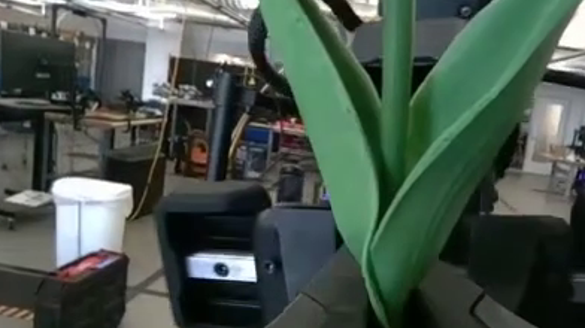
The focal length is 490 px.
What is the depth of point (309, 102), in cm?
9.0
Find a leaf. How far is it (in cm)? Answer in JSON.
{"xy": [336, 96], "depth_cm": 8.6}
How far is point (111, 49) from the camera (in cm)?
493.1
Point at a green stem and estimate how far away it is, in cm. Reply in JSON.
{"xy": [399, 57], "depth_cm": 8.4}
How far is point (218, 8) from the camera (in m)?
5.03
